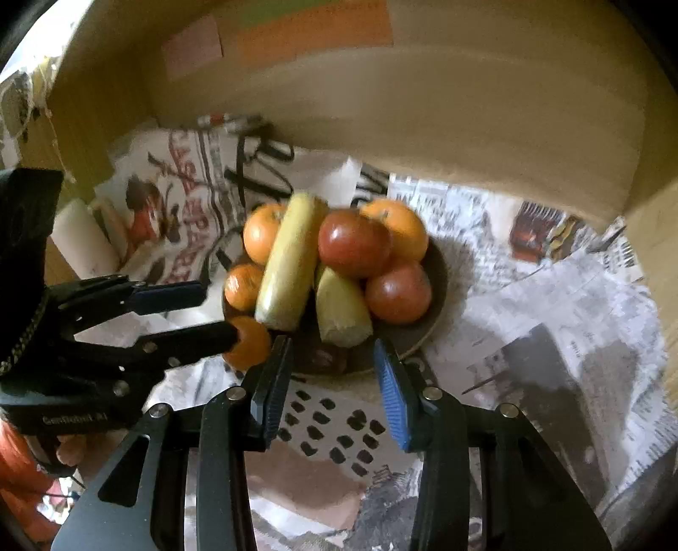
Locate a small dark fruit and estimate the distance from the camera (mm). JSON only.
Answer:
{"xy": [327, 358], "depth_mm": 168}

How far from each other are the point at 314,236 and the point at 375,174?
161mm

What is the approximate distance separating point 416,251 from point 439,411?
0.15m

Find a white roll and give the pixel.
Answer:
(83, 237)

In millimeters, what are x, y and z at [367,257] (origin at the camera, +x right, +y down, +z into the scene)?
(22, -15, 160)

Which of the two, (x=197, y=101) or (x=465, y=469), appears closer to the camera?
(x=465, y=469)

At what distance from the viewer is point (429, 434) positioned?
6.2cm

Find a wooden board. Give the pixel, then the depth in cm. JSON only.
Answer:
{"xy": [424, 106], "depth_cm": 22.8}

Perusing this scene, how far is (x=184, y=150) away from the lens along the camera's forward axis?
251 mm

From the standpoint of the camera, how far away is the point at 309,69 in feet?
0.79

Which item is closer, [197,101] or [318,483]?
[318,483]

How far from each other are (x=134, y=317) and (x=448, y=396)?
306 mm

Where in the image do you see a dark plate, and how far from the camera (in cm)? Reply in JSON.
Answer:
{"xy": [441, 275], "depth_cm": 19.8}

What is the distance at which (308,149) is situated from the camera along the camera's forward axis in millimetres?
330

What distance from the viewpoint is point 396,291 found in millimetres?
167

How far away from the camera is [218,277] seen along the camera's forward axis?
26.2 centimetres

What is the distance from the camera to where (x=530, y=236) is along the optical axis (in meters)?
0.24

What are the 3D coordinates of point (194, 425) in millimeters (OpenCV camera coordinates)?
(-43, 45, 64)

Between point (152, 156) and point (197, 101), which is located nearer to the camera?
point (152, 156)

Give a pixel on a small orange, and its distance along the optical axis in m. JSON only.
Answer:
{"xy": [251, 344], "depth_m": 0.151}

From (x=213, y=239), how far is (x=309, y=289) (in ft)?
0.66

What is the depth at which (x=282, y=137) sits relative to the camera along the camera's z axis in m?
0.33
